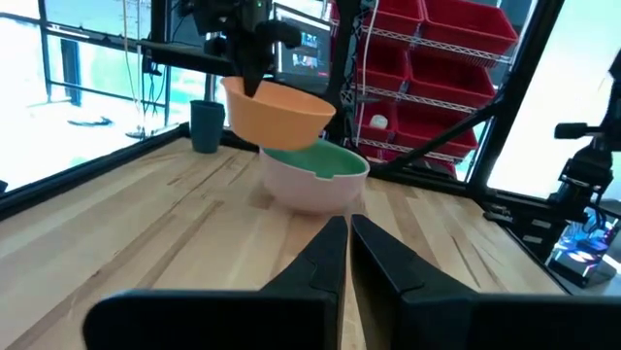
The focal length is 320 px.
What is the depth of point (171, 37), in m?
1.184
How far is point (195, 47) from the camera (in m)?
1.161
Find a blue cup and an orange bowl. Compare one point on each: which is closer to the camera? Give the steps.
Blue cup: at (208, 111), depth ≈ 66.9 cm
Orange bowl: at (278, 120), depth ≈ 40.7 cm
Comparison: 40.7 < 66.9
Answer: orange bowl
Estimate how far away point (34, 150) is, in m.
2.471
